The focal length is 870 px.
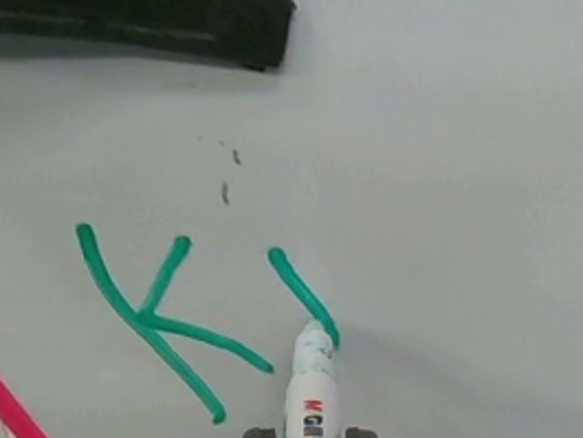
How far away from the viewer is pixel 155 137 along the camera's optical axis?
175mm

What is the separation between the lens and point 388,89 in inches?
6.67

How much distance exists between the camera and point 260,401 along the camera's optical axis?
20.2 cm

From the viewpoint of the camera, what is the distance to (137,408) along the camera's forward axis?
20.3cm

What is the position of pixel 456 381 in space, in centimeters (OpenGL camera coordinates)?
(3.9, -3.9, -20.1)

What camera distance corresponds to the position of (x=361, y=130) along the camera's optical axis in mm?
173

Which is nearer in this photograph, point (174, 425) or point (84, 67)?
point (84, 67)

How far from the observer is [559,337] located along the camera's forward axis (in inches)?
7.72

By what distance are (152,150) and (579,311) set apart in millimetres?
100

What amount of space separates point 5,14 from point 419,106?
0.075 meters

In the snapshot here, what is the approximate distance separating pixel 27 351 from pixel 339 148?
8.4cm

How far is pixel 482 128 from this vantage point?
172 mm

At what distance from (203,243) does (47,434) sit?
0.065m

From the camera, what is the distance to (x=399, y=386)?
7.94 inches

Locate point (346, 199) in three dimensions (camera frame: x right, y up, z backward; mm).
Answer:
(11, 4, -180)

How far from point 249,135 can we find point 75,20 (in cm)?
3.9

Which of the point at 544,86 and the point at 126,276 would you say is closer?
the point at 544,86

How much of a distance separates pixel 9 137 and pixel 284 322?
6.8cm

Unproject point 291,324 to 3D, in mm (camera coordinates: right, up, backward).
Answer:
(0, -24, -193)

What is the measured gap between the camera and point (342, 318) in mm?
193

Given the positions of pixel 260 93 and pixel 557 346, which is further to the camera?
pixel 557 346
